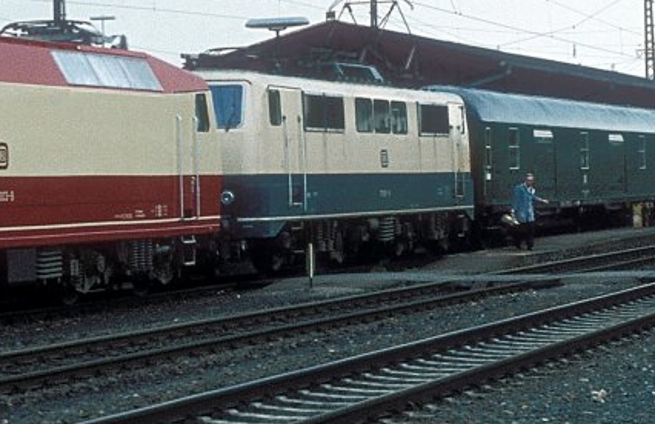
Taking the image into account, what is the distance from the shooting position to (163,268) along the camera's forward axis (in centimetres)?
2312

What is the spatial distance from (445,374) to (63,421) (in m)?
4.21

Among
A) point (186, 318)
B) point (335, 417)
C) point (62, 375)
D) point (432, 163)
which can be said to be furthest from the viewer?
point (432, 163)

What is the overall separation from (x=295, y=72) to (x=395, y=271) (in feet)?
14.0

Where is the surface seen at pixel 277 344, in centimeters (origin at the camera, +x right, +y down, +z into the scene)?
(-56, 149, 1719)

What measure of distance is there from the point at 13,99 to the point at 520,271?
11.2 m

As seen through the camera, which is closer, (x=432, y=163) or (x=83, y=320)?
(x=83, y=320)

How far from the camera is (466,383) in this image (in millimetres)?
13727

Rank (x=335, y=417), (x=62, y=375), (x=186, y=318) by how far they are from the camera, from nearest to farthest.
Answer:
(x=335, y=417) < (x=62, y=375) < (x=186, y=318)

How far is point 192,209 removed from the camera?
2338 centimetres

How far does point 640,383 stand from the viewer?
14387mm

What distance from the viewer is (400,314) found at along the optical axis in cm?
2054

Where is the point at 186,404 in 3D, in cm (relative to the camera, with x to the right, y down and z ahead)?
(-108, 149, 1173)

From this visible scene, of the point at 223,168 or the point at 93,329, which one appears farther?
the point at 223,168

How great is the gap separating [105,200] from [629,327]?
24.2 feet

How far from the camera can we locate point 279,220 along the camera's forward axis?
25.9 meters

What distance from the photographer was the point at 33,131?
774 inches

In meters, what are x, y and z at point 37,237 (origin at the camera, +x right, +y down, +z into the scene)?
(-3.80, 0.34, 19.77)

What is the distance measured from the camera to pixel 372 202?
29232mm

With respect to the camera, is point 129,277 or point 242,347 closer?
point 242,347

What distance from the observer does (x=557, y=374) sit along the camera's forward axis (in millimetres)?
14932

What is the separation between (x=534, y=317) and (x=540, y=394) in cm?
515

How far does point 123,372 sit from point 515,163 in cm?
2229
